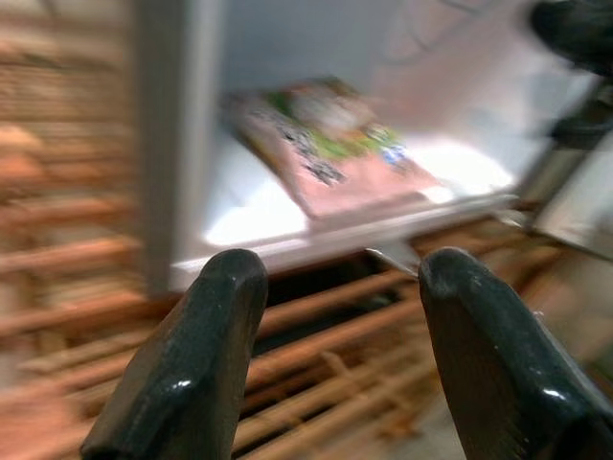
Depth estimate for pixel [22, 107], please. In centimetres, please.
30.1 centimetres
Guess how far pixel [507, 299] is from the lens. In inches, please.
2.8 inches
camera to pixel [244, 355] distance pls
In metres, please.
0.081 metres
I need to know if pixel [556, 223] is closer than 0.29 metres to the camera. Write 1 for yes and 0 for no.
0
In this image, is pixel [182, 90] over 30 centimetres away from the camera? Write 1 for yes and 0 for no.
0
